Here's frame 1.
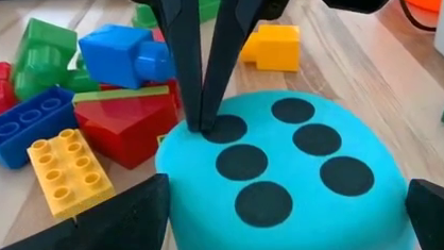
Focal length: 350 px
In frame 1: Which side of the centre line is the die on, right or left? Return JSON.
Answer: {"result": "right"}
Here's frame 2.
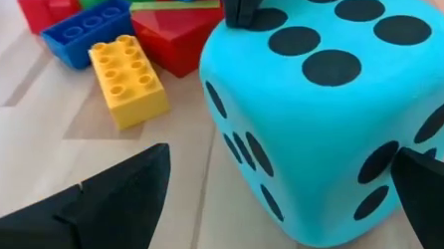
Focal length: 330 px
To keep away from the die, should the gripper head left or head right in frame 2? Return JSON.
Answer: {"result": "left"}
